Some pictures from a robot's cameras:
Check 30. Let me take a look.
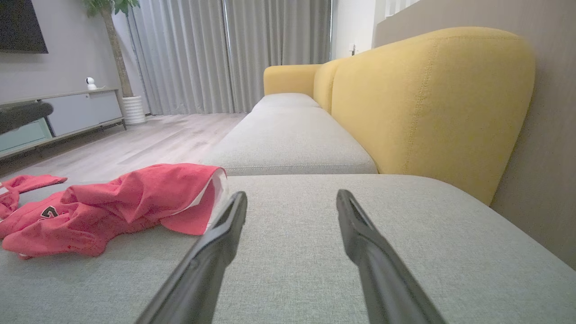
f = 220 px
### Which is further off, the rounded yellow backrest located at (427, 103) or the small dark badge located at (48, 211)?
The rounded yellow backrest.

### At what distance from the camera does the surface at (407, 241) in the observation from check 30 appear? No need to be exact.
278 mm.

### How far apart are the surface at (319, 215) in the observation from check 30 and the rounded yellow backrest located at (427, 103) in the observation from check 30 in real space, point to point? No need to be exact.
411 mm.

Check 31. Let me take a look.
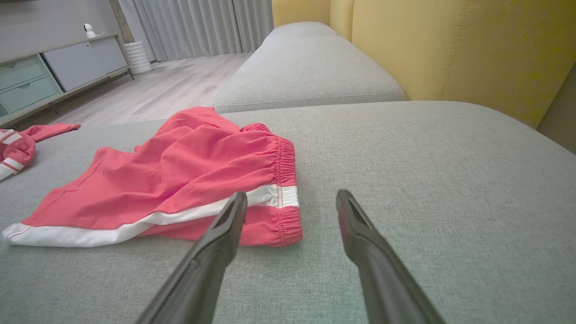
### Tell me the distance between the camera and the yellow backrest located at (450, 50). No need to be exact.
460 mm.

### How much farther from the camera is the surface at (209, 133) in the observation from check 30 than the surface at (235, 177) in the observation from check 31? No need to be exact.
2244 mm.

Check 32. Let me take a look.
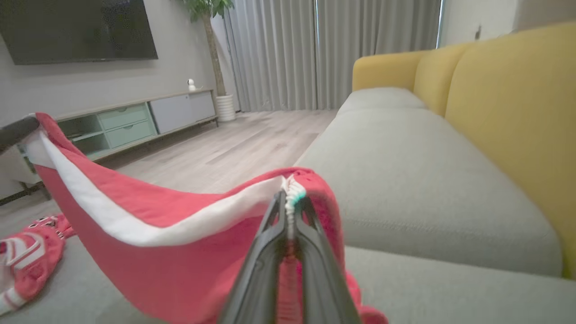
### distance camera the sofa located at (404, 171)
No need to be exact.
523 mm.

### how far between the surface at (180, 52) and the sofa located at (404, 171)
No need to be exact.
3163 mm.

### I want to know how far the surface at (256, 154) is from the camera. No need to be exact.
1868 mm.

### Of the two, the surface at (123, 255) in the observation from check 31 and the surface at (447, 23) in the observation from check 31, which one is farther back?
The surface at (447, 23) in the observation from check 31.

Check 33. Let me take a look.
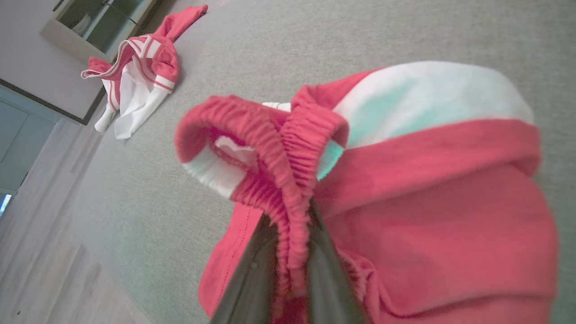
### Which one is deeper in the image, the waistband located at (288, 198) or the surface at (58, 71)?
The surface at (58, 71).

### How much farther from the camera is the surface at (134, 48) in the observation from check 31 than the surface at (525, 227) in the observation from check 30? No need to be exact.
2158 mm.

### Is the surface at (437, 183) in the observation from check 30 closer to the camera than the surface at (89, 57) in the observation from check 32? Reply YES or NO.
YES.

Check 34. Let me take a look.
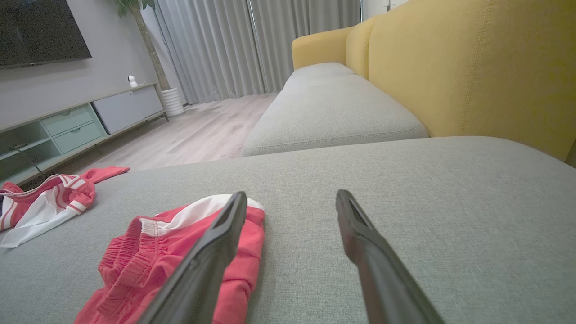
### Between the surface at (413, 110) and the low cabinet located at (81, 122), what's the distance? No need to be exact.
2491 mm.

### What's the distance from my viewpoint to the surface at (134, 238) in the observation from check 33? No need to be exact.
260 mm.

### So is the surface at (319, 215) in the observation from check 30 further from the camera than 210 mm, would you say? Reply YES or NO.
YES.

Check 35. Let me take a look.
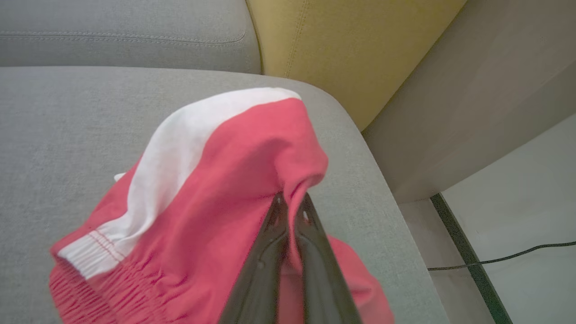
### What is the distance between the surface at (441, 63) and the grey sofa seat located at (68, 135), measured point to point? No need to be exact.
585 mm.

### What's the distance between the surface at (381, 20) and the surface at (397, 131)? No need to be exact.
284 mm.

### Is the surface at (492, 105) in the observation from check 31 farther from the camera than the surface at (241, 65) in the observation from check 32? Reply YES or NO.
NO.

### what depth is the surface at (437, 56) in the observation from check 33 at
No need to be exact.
140 mm.

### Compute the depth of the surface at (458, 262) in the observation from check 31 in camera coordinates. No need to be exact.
162 mm.

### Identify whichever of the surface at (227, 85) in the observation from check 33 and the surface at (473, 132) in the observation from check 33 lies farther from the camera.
The surface at (227, 85) in the observation from check 33.

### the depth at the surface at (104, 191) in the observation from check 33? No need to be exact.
338 mm.

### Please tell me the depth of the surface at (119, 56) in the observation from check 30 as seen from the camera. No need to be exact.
2766 mm.

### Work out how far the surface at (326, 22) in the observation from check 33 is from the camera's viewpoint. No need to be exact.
204 mm.

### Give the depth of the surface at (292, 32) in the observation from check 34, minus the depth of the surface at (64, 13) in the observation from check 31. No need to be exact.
1159 mm.

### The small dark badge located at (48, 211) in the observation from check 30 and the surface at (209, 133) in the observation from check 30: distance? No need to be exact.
2278 mm.

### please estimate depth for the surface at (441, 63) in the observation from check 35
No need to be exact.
427 mm.

